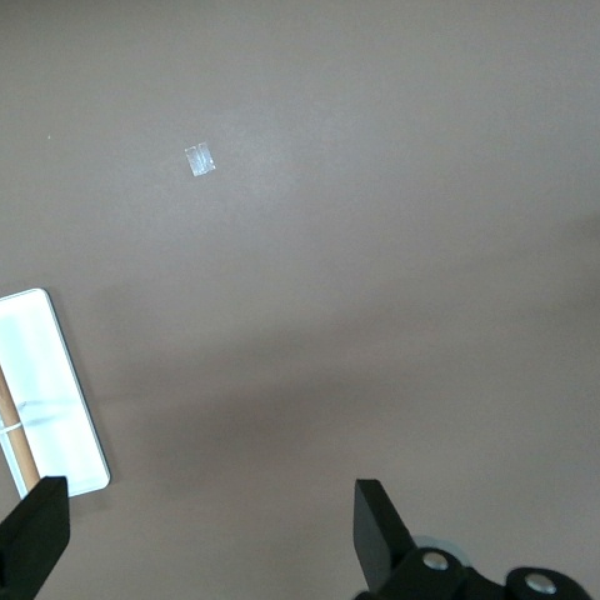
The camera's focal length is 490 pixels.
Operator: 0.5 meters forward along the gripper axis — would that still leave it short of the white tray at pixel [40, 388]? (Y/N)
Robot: N
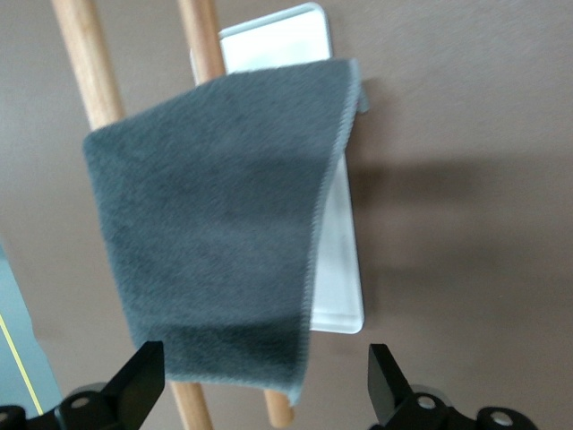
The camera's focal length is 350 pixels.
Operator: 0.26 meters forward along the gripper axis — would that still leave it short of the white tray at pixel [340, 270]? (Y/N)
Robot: N
